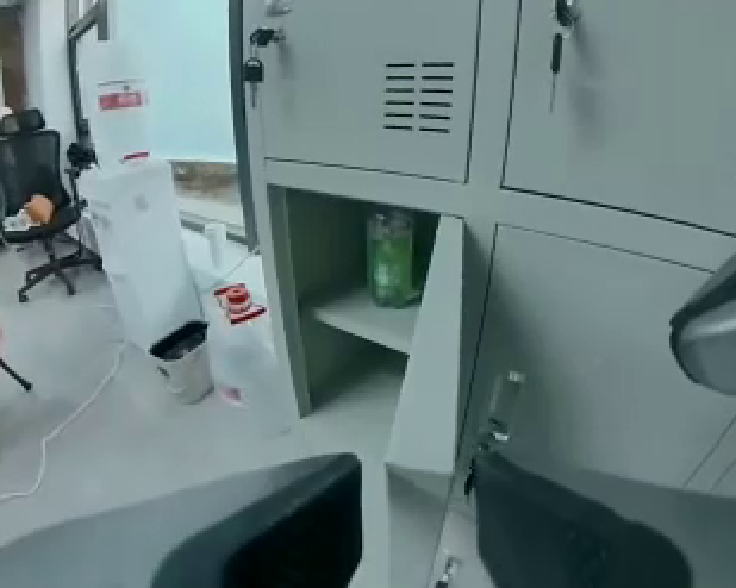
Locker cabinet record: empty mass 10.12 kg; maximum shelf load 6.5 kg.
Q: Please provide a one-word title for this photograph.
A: Lockers
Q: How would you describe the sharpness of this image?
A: The image is somewhat soft, with fine details appearing blurred.
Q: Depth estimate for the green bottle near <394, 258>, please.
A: 520mm
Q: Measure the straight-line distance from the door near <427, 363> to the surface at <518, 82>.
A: 228mm
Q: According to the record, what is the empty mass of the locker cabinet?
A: The empty mass of the locker cabinet is recorded as 10.12 kg.
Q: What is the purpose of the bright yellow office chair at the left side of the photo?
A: The chair is black, not yellow.
